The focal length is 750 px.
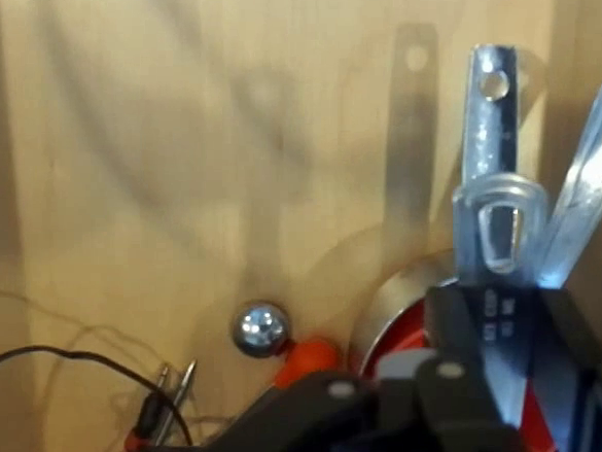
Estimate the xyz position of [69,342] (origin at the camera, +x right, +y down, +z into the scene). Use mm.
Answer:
(-86, 44, 288)

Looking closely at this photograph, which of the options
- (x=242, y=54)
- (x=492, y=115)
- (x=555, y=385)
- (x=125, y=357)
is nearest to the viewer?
(x=555, y=385)

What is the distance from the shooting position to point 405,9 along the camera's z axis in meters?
0.259

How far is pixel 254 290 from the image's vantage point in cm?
28.5

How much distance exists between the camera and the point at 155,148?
10.63 inches

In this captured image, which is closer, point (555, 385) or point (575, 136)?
point (555, 385)

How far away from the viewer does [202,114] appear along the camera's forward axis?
267 mm

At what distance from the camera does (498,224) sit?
0.563 ft

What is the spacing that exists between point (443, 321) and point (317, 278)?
0.459 feet

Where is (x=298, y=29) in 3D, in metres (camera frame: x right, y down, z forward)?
(0.000, -0.067, 0.260)

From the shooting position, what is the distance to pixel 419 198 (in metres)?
0.276

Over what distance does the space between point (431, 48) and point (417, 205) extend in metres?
0.056

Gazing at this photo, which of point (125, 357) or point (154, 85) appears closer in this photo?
point (154, 85)

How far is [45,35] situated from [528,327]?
18.5cm

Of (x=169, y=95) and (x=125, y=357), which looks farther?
(x=125, y=357)

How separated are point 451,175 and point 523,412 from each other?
4.70 inches

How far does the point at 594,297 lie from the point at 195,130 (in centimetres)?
16.2

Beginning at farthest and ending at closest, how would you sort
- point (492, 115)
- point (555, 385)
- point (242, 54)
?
point (242, 54)
point (492, 115)
point (555, 385)

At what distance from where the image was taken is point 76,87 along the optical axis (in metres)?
0.263

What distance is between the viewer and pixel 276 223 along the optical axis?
27.8 cm

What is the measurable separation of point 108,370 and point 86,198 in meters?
0.067

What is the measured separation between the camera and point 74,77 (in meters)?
0.263

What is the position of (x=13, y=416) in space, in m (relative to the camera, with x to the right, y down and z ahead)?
(-0.108, 0.072, 0.292)
